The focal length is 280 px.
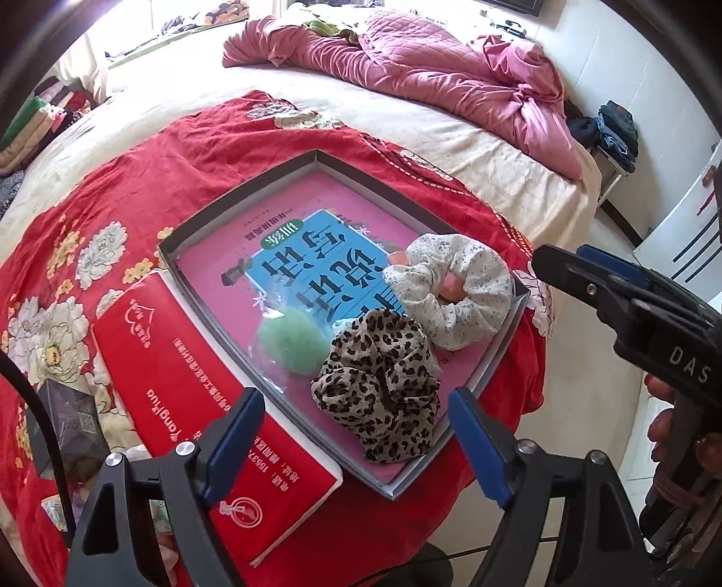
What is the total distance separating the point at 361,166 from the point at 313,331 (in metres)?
0.258

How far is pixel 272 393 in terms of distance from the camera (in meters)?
0.181

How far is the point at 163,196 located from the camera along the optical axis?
0.293 metres

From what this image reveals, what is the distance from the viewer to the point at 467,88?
0.436 metres

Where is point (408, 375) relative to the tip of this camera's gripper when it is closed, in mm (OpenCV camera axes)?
(31, 2, 36)

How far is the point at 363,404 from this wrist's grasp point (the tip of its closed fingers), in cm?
3.6

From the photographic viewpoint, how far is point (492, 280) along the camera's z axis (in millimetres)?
200

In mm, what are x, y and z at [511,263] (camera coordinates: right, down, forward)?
(180, -63, 289)

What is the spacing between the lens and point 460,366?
0.226 metres

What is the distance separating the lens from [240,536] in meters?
0.092

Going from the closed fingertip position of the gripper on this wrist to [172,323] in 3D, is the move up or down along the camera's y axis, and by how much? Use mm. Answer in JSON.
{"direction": "up", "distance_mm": 30}

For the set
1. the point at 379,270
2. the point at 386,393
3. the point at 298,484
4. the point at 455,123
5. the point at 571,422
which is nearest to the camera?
the point at 298,484

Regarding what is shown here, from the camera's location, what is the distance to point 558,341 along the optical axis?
33.09 inches

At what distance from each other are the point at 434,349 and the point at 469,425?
5.46 inches

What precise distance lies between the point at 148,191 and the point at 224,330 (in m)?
0.295

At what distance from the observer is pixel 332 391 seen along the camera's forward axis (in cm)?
16.0

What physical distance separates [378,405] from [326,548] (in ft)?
0.412

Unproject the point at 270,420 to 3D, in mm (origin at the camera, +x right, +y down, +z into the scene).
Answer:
(-44, 52, 127)

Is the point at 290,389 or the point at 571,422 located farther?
the point at 571,422

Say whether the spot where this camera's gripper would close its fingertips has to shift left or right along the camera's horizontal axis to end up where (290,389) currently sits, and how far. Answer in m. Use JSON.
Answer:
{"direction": "left", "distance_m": 0.049}

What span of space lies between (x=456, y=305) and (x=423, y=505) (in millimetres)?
163

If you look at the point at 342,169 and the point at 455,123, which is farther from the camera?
the point at 455,123

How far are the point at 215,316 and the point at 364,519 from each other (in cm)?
20.9

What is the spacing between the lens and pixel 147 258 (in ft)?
0.805

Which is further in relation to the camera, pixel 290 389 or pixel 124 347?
pixel 290 389

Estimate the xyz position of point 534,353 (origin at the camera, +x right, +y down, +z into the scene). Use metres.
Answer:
(0.185, 0.039, 0.246)

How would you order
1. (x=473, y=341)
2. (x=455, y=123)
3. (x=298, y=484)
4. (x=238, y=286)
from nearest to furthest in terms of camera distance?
(x=298, y=484) → (x=473, y=341) → (x=238, y=286) → (x=455, y=123)
